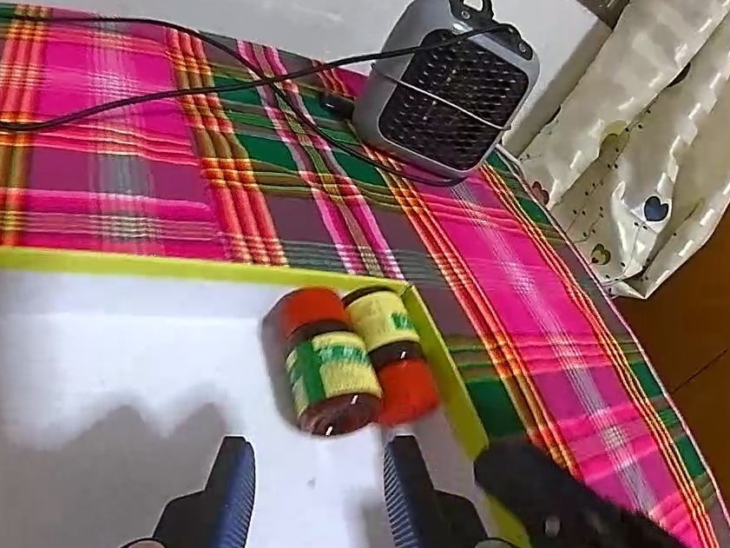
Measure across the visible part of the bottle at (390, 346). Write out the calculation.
Actual size ≈ 6.2 cm
Edge pixels: (372, 285), (412, 420)
Size in the image = √((412 - 372)² + (420 - 285)²) = 141 px
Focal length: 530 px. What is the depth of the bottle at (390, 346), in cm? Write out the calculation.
Depth = focal length × actual size / size in the image = 530 × 6.2 / 141 = 23.3 cm
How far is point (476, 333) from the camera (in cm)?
30.8
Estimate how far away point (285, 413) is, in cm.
21.1
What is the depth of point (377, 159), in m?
0.400
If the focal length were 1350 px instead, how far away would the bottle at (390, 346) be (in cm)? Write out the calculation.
Depth = focal length × actual size / size in the image = 1350 × 6.2 / 141 = 59.4 cm
